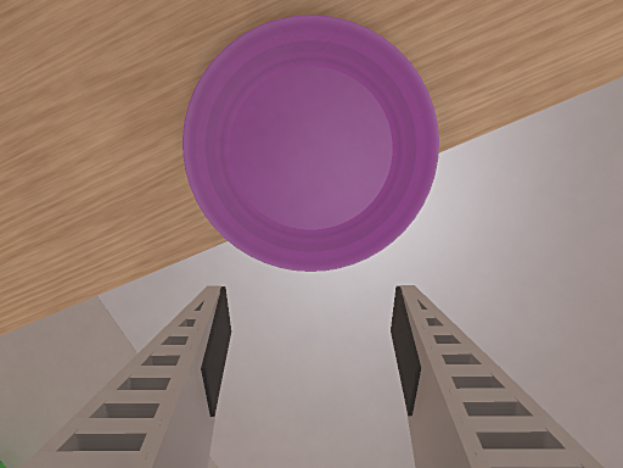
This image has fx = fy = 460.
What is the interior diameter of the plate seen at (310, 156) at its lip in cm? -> 18.5
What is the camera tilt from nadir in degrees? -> 21
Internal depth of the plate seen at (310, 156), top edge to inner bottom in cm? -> 1.1
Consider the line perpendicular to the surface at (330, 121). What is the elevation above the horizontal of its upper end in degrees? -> 90
